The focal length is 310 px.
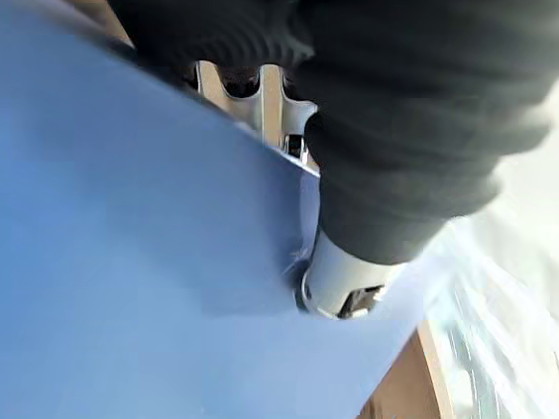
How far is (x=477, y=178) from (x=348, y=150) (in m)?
0.025

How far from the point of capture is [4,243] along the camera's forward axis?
0.085 metres

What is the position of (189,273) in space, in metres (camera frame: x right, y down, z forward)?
(-0.031, 0.022, 0.104)

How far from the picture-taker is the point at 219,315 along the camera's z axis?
115 millimetres

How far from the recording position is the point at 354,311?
10.5 cm

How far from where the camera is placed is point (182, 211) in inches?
3.82

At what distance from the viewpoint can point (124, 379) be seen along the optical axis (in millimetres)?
90

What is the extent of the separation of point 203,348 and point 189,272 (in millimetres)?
35

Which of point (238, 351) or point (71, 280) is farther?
point (238, 351)

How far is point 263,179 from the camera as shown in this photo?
0.113 meters

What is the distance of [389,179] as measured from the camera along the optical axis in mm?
66

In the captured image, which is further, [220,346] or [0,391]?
[220,346]

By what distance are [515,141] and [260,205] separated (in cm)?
7.5

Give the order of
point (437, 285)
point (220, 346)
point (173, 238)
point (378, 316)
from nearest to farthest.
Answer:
point (173, 238), point (220, 346), point (378, 316), point (437, 285)

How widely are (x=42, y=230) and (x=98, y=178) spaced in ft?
0.075

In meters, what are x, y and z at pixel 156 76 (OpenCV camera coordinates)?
(-0.034, -0.036, 0.087)

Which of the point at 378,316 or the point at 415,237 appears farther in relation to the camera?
the point at 378,316

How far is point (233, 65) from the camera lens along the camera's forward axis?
0.077 metres

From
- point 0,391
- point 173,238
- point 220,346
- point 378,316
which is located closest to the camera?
point 0,391

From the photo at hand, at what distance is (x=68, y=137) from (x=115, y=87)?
17 millimetres

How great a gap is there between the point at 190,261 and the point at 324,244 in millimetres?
45

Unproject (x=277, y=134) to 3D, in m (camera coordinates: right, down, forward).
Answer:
(-0.001, -0.033, 0.138)

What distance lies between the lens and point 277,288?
119 millimetres
